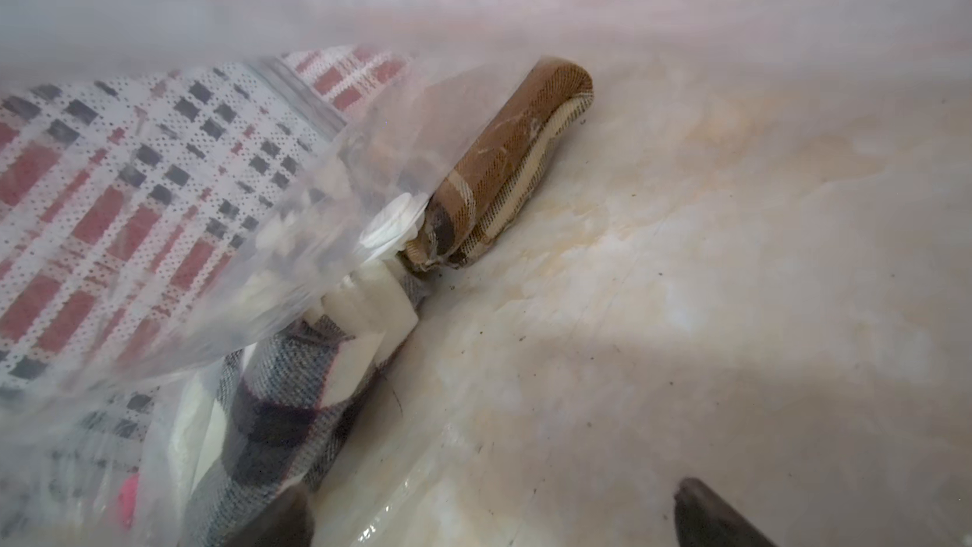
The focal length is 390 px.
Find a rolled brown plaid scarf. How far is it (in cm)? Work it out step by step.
Pixel: (511, 155)
Edge pixels: (470, 147), (531, 195)
Span in the image = √((531 − 470)² + (195 − 147)²) = 78 px
True span ≈ 4.9 cm
Distance = focal length × true span ÷ span in the image = 390 × 4.9 ÷ 78 = 24.5 cm
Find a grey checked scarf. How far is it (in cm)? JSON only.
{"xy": [283, 397], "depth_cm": 20.4}
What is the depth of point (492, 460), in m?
0.188
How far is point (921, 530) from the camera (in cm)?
10.2
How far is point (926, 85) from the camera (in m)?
0.155
